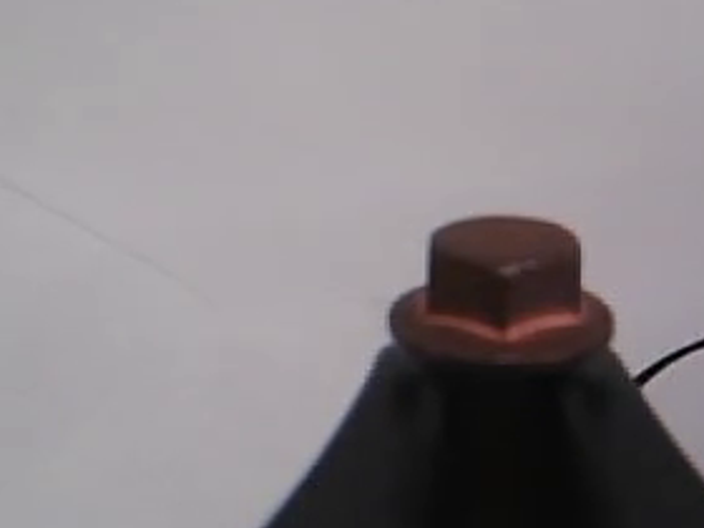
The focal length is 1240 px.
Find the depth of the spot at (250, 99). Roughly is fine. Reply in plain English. The spot at (250, 99) sits 0.65m from the camera.
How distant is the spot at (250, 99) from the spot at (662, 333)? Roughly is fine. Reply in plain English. The Euclidean distance from the spot at (662, 333) to the spot at (250, 99) measures 0.24m.
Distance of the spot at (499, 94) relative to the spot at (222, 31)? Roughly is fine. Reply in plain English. As the crow flies, the spot at (222, 31) to the spot at (499, 94) is 0.15m.
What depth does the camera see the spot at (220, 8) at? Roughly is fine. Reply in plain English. The depth of the spot at (220, 8) is 0.64m.
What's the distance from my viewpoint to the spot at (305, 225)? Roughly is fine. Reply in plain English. From the lens, the spot at (305, 225) is about 0.67m away.
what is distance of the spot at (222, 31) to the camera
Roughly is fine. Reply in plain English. The spot at (222, 31) lies at roughly 0.64m from the camera.
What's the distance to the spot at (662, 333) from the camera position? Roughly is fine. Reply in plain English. Measured from the camera, the spot at (662, 333) is 0.62m away.
